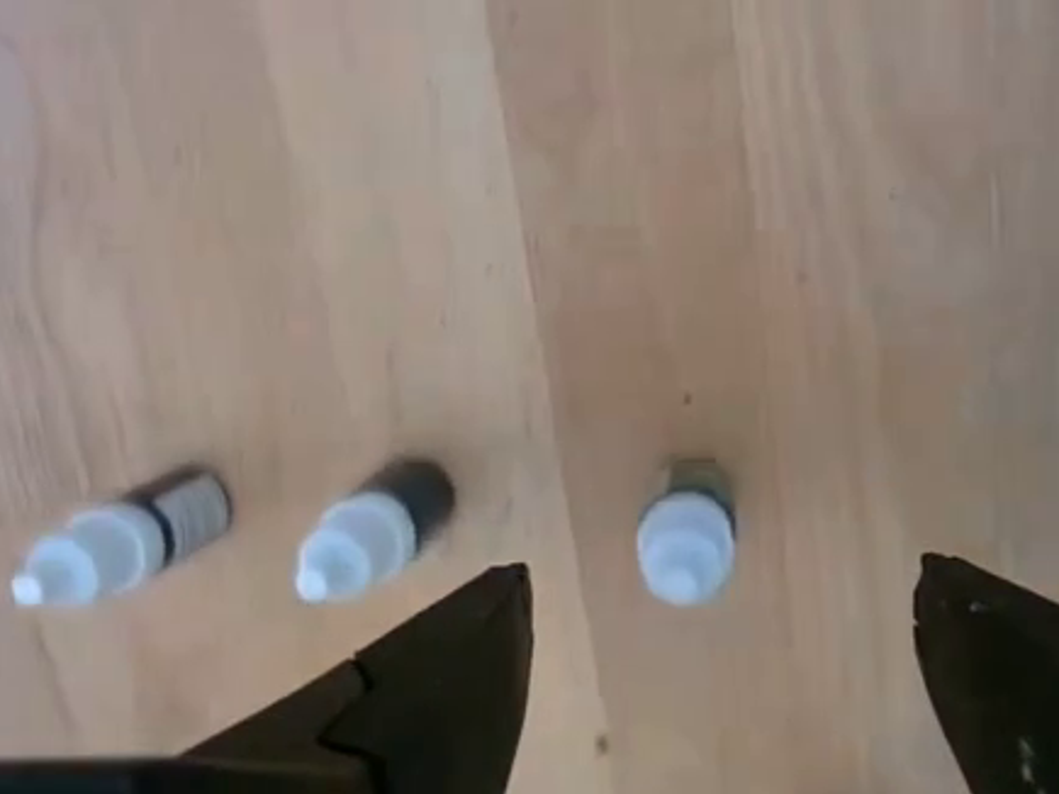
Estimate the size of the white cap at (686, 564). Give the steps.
True size ~ 2.0 cm
Opposite edges: (686, 493), (686, 605)
Size in pixels = 605 - 493 = 112 px
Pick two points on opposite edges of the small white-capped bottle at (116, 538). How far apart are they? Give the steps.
True size ~ 1.7 cm
Opposite edges: (102, 505), (137, 586)
Size in pixels = sqrt((137 - 102)**2 + (586 - 505)**2) = 88 px
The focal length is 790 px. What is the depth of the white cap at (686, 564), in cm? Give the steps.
Distance = focal length * true size / size in pixels = 790 * 2.0 / 112 = 14.1 cm
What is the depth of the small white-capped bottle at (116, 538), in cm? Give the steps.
Distance = focal length * true size / size in pixels = 790 * 1.7 / 88 = 15.3 cm
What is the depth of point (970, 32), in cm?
14.6
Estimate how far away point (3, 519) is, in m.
0.186
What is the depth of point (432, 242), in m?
0.163
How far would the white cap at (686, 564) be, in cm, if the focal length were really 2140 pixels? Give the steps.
Distance = focal length * true size / size in pixels = 2140 * 2.0 / 112 = 38.2 cm
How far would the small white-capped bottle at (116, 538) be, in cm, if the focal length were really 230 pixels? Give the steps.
Distance = focal length * true size / size in pixels = 230 * 1.7 / 88 = 4.4 cm
